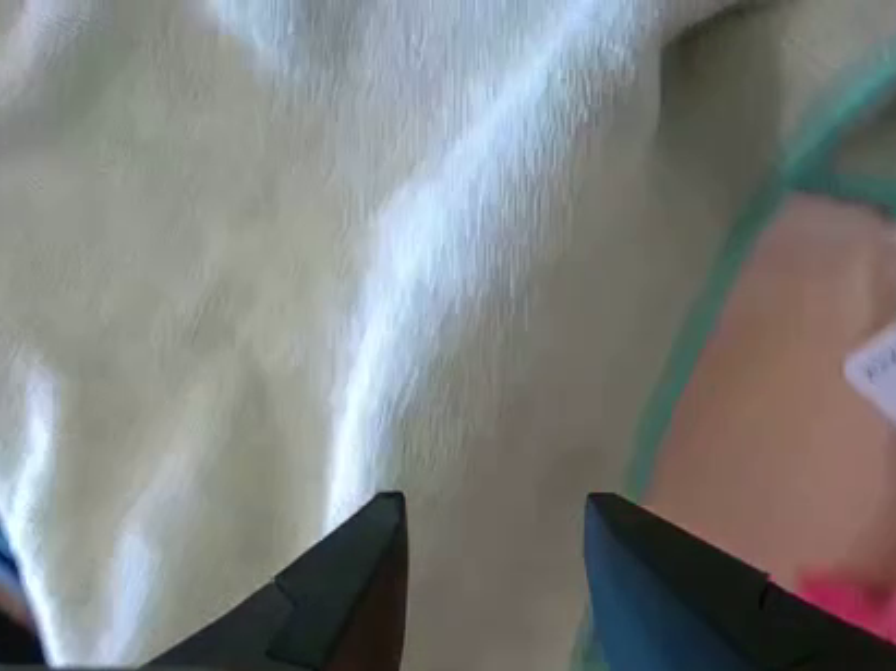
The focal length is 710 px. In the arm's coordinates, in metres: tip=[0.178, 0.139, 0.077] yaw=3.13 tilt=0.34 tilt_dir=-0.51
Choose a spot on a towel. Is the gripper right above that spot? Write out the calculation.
Towel: at (323, 242)
Spot straight below the gripper: (554, 431)
Error right in the image ≈ -0.071 m
Error up in the image ≈ 0.046 m
Image right, in the arm's axes = (cos(yaw), sin(yaw)) = (cos(3.13), sin(3.13)) = (-1.000, 0.012)
Image up, in the arm's axes = (-sin(yaw), cos(yaw)) = (-0.012, -1.000)
Move = error right · image right + error up · image up = -0.071 · (-1.000, 0.012) + 0.046 · (-0.012, -1.000) = (0.070, -0.047) m
New position = tip + move = (0.178, 0.139) + (0.070, -0.047) = (0.248, 0.092) m
Distance to move = √(0.070² + (-0.047)²) = 0.084 m
Lined up (within 0.02 m)? 0.084 ≥ 0.02, so no
